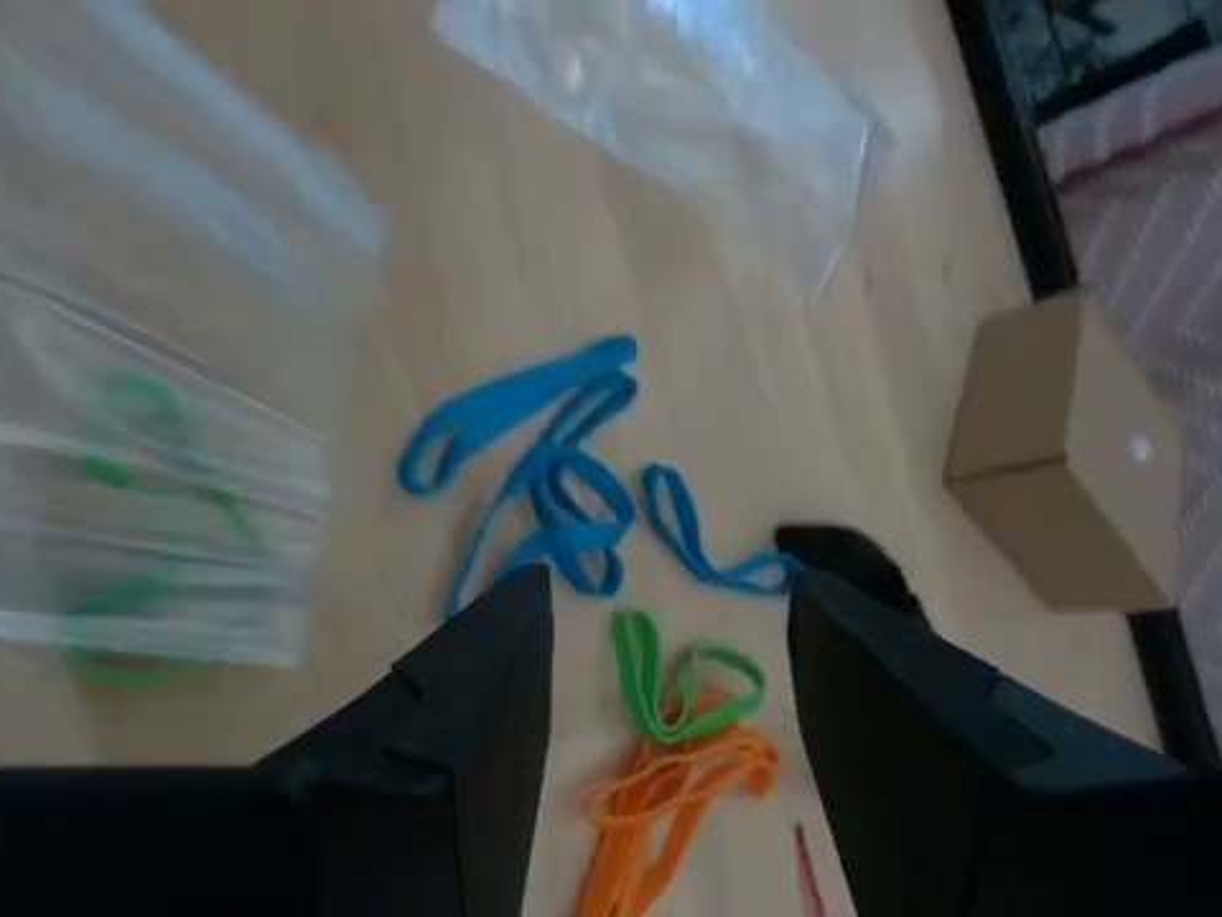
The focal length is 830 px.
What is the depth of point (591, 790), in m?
0.221
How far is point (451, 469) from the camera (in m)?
0.213
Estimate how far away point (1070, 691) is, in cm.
39.4
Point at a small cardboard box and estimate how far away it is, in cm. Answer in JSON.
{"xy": [1065, 444], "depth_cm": 32.4}
